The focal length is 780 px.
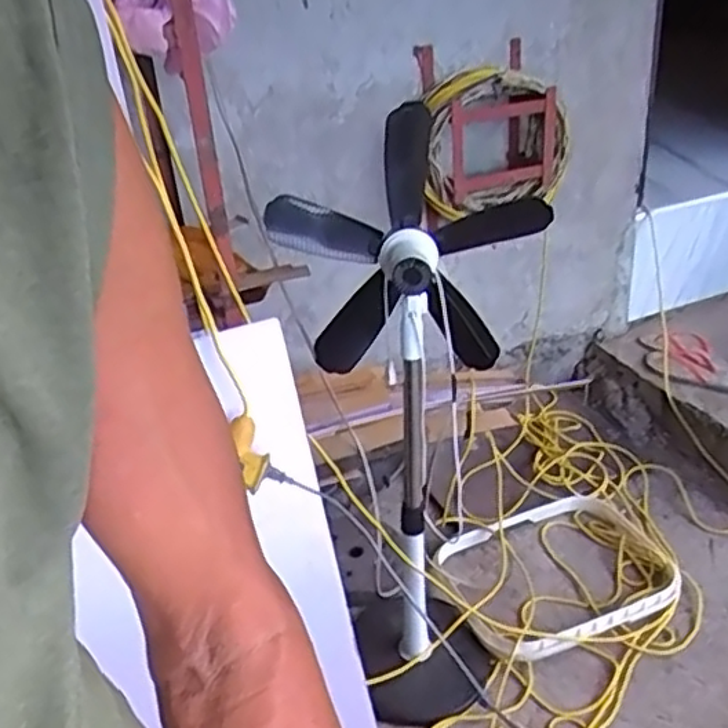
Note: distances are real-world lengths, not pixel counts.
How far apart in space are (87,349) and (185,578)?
124 mm

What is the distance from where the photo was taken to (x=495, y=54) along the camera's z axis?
1.51 meters

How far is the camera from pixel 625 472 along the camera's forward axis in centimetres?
178.9

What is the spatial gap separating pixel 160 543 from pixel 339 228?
33.76 inches

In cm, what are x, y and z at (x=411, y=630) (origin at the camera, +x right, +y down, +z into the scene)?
(8.7, 48.8, 142.1)

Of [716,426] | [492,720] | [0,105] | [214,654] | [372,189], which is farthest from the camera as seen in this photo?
[716,426]

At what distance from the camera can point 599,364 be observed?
2050mm

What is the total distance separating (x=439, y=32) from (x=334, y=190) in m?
0.35

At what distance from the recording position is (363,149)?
4.893ft

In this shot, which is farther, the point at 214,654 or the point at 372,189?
the point at 372,189

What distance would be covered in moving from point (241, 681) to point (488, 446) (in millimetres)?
1492

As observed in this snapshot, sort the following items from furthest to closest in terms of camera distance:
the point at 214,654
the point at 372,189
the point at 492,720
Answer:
the point at 372,189, the point at 492,720, the point at 214,654

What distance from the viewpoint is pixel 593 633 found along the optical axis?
4.665 feet

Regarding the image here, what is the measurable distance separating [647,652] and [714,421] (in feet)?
1.90

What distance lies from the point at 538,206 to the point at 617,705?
88.9 cm

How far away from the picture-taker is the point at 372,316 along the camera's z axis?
111.5cm

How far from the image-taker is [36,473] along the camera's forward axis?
237mm

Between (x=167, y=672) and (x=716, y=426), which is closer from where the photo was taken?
(x=167, y=672)

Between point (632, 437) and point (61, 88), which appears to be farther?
point (632, 437)

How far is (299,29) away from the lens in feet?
4.59

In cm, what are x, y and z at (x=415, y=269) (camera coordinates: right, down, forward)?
(6.8, -12.4, 101.8)

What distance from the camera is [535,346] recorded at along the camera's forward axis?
1959mm

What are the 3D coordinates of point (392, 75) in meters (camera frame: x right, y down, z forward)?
(0.053, -0.544, 1.463)
